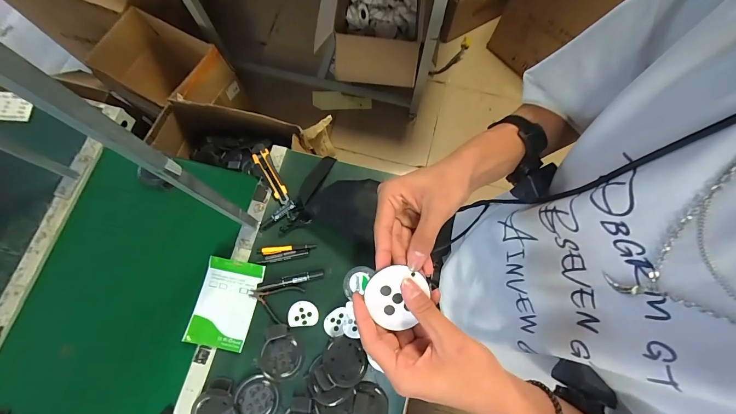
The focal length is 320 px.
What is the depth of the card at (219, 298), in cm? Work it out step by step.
Edges: (237, 260), (211, 347)
Real span parallel to the image plane ~ 18.7 cm
Apparent span = sqrt((237 - 211)**2 + (347 - 260)**2) = 91 px
Distance = focal length * real span / apparent span = 320 * 18.7 / 91 = 65.8 cm
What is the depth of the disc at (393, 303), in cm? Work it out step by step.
Edges: (363, 296), (430, 296)
Real span parallel to the image plane ~ 6.3 cm
Apparent span = 430 - 363 = 67 px
Distance = focal length * real span / apparent span = 320 * 6.3 / 67 = 30.1 cm
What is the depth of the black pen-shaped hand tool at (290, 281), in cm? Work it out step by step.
Edges: (256, 288), (324, 273)
Real span parallel to the image plane ~ 14.8 cm
Apparent span = sqrt((324 - 256)**2 + (288 - 273)**2) = 70 px
Distance = focal length * real span / apparent span = 320 * 14.8 / 70 = 67.7 cm
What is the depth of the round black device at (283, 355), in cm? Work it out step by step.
Edges: (279, 324), (279, 380)
Real span parallel to the image plane ~ 11.2 cm
Apparent span = 380 - 324 = 56 px
Distance = focal length * real span / apparent span = 320 * 11.2 / 56 = 64.0 cm
